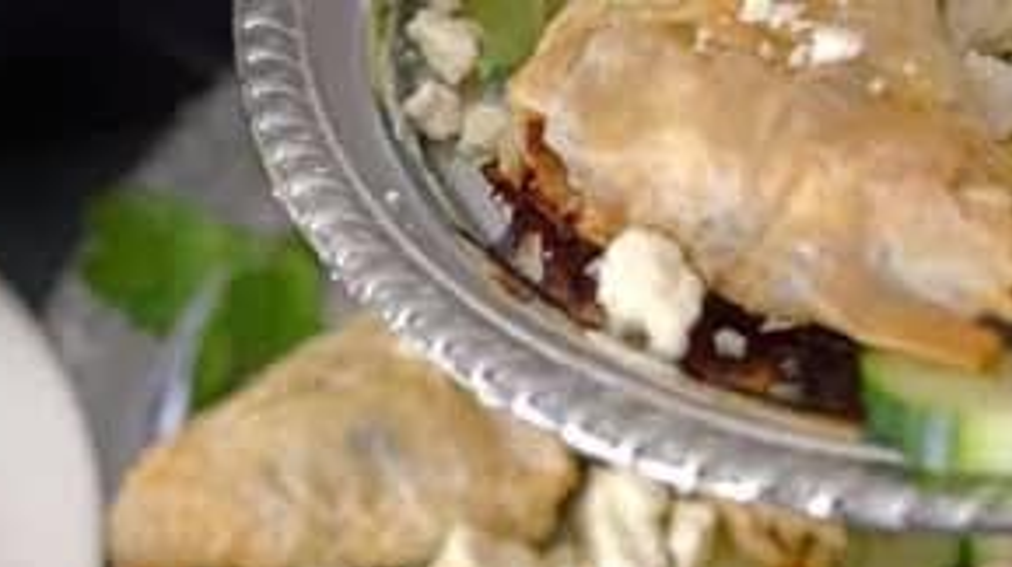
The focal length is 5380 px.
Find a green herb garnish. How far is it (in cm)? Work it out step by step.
Location: (194, 264)
Edges: (89, 222), (306, 337)
Span in the image = √((306 - 89)² + (337 - 222)²) = 246 px
Real span ≈ 4.0 cm
Depth = focal length × real span / span in the image = 5380 × 4.0 / 246 = 87.5 cm
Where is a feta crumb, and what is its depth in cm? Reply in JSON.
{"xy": [621, 537], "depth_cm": 81.3}
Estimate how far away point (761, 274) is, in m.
0.689
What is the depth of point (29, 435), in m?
0.839
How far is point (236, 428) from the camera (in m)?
0.827
